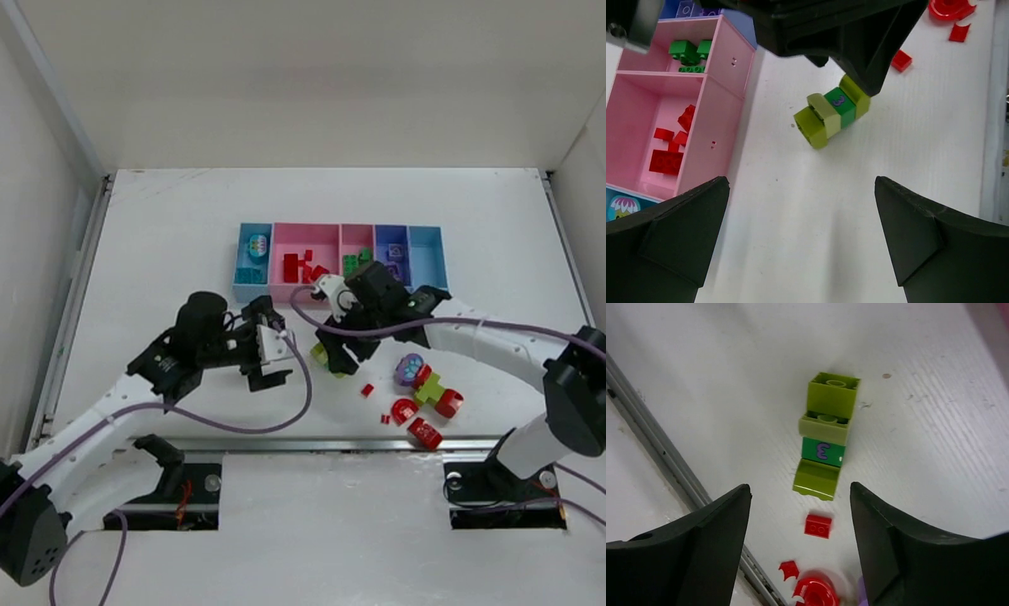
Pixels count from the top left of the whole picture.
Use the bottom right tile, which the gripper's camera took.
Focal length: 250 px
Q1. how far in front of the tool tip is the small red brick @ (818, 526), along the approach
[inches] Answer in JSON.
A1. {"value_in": 0.8}

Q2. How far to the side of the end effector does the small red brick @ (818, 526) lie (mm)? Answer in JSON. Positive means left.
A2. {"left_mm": -15}

